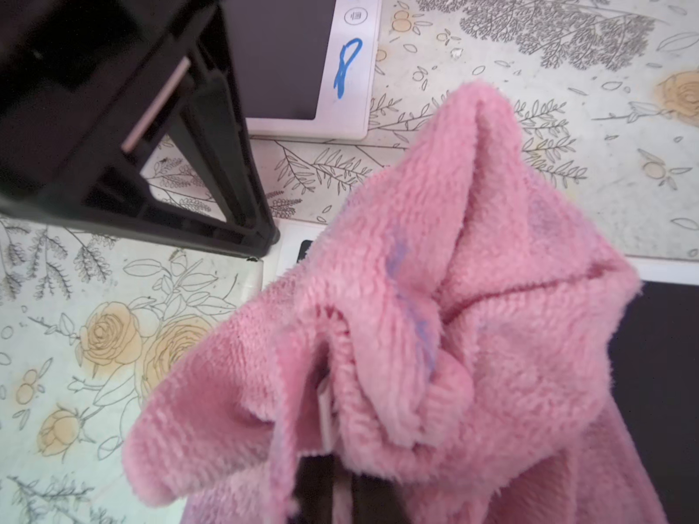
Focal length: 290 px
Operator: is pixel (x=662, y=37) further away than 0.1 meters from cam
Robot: yes
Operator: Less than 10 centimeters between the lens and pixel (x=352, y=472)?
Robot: yes
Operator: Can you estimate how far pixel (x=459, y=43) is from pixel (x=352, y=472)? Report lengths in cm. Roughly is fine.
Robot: 22 centimeters
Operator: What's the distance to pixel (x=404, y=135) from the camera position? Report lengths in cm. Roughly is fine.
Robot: 16 centimeters
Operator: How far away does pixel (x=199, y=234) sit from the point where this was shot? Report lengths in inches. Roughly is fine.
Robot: 4 inches
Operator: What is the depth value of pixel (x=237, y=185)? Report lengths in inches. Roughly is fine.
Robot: 4 inches
